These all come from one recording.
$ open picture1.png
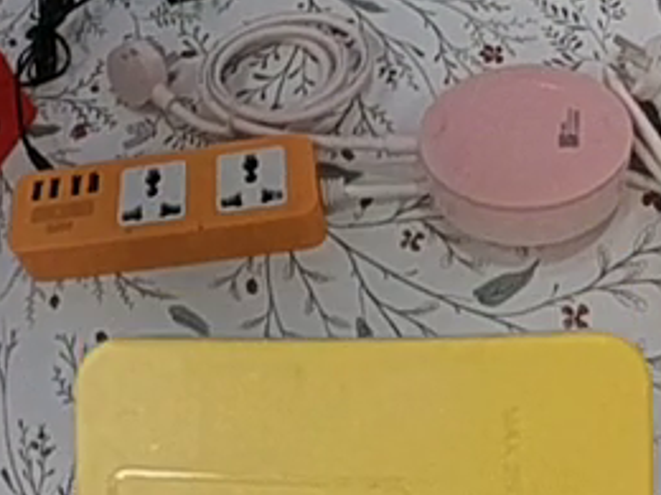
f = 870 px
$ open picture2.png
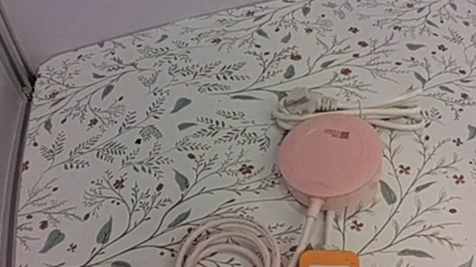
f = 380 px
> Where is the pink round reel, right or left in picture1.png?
right
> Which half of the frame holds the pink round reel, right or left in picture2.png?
right
